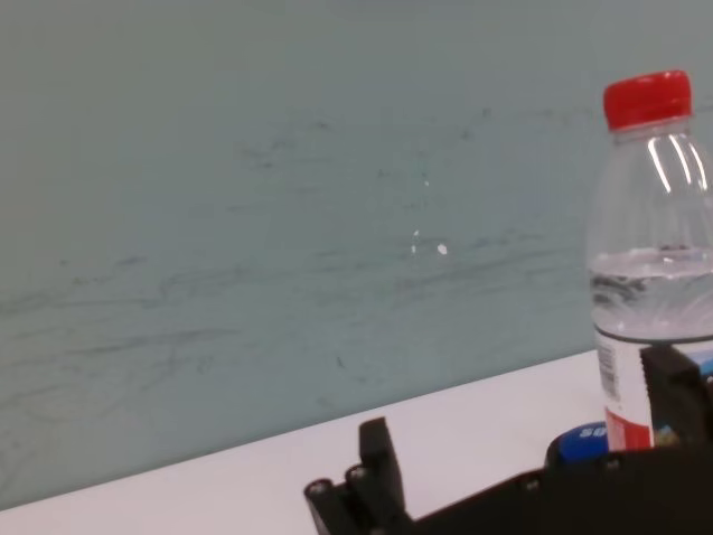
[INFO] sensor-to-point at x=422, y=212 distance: 22 inches.
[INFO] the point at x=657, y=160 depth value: 10 inches.
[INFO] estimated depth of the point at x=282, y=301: 21 inches.
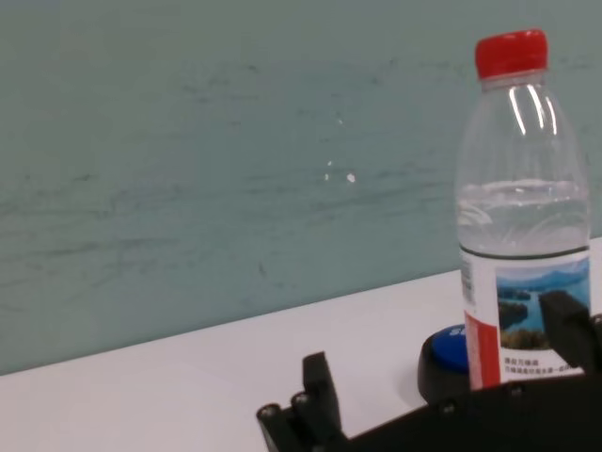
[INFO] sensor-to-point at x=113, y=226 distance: 20 inches.
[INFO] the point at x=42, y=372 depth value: 20 inches.
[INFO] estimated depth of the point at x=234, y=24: 20 inches.
